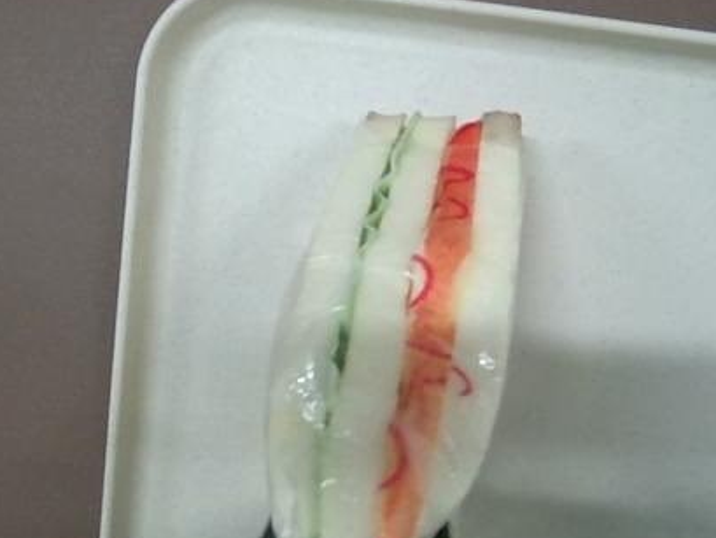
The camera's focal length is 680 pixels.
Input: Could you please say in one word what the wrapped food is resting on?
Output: Tray
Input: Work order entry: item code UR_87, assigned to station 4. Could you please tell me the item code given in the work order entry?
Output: The item code is UR_87.
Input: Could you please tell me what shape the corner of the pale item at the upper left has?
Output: The corner is rounded.
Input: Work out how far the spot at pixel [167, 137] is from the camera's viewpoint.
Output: 8.8 inches.
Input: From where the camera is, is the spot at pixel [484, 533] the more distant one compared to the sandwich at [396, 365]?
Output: Yes.
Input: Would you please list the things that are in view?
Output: A wrapped sandwich and a white tray on a brownish-grey surface are in view.
